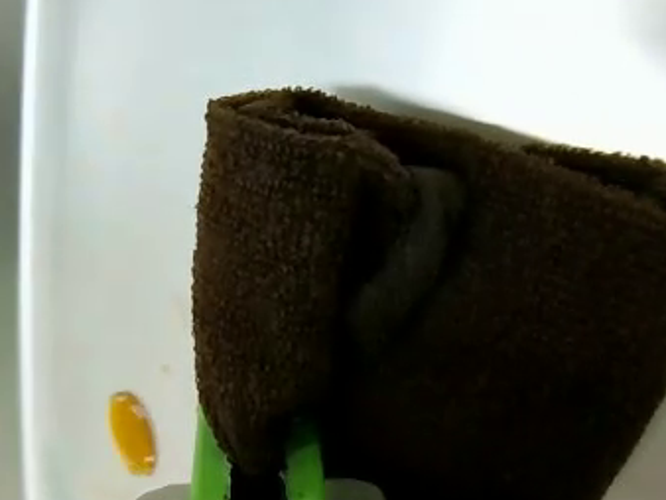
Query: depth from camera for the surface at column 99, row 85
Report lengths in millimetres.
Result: ~177 millimetres.
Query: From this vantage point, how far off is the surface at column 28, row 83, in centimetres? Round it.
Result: ~19 centimetres.
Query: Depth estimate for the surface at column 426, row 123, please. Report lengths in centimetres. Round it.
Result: ~13 centimetres.
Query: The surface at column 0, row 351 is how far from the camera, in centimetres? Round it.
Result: ~21 centimetres.
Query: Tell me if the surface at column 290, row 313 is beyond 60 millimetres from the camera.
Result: Yes.
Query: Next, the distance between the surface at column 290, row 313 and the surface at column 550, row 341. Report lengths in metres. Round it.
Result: ~0.04 metres.
